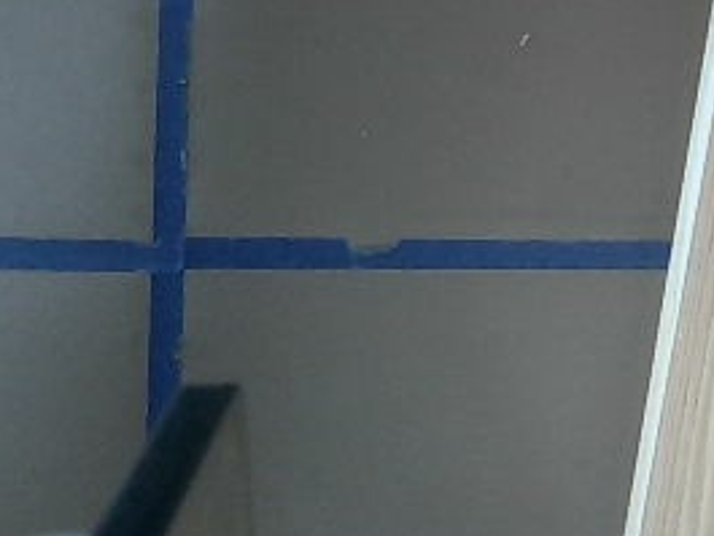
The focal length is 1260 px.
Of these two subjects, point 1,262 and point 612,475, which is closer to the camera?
point 1,262

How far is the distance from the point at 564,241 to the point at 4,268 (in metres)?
0.170

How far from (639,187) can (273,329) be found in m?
0.124

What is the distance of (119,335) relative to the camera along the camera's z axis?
0.403 meters

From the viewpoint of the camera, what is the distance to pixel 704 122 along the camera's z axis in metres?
0.386

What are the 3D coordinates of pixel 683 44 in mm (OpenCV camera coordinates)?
(103, -70, 387)

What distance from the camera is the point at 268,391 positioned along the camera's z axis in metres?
0.410

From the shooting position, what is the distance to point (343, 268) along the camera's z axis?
1.313 feet

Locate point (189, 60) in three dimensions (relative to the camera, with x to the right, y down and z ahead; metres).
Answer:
(-0.049, -0.062, 0.380)

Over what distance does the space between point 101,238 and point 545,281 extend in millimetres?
138

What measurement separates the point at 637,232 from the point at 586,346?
0.041 m

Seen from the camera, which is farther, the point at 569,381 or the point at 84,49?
the point at 569,381

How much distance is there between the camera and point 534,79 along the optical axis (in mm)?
387

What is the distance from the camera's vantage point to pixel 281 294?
40.2 cm

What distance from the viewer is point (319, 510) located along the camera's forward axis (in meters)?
0.423

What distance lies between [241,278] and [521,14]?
0.119m

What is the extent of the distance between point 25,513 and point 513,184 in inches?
7.13

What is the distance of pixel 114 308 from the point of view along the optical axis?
0.400 metres

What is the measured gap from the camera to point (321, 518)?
1.390 feet

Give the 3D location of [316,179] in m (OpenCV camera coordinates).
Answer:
(-0.012, -0.027, 0.392)

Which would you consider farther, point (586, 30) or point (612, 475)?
point (612, 475)
